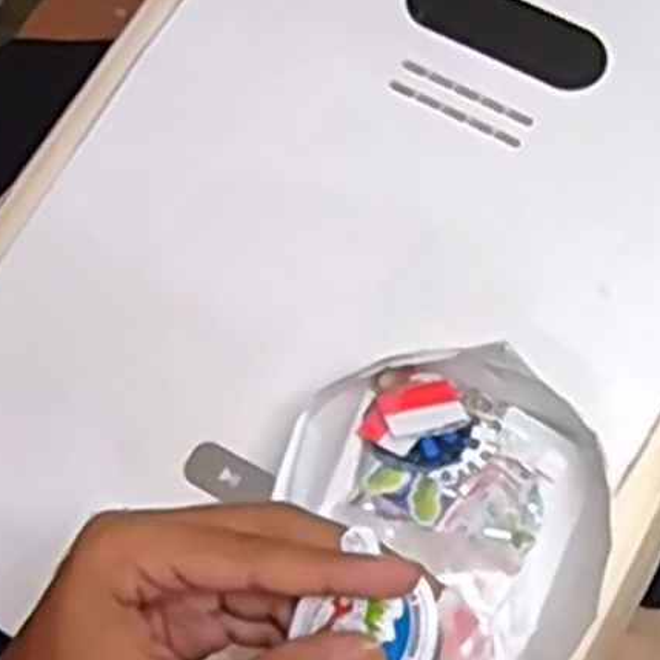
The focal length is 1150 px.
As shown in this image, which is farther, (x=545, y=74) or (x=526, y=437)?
(x=545, y=74)

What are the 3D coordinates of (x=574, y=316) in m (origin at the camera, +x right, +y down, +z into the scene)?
(0.131, -0.007, 0.614)

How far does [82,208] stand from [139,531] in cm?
33.9

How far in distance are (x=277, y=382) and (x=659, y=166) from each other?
24.2cm

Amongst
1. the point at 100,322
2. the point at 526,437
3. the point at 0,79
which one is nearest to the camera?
the point at 526,437

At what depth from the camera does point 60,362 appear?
2.092 ft

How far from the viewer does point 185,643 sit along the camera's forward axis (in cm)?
38.2

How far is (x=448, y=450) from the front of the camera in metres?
0.57

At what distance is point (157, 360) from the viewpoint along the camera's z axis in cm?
64.0

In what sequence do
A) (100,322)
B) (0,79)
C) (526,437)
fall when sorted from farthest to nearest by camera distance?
(0,79)
(100,322)
(526,437)

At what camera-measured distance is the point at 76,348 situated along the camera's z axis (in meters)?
0.64

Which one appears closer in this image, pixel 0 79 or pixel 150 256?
pixel 150 256

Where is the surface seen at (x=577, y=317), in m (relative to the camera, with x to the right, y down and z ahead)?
(0.133, -0.007, 0.615)

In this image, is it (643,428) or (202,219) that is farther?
(202,219)

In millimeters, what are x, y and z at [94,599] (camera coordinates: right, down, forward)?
(-69, 80, 340)

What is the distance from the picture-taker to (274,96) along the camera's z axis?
2.176 ft

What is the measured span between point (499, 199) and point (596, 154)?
59mm

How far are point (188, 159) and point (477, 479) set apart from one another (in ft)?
0.81

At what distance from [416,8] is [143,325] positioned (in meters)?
0.24

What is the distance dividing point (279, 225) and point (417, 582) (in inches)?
13.48

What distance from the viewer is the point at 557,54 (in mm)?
665

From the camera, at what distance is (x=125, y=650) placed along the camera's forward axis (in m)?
0.34

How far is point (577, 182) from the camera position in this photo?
63.6 centimetres
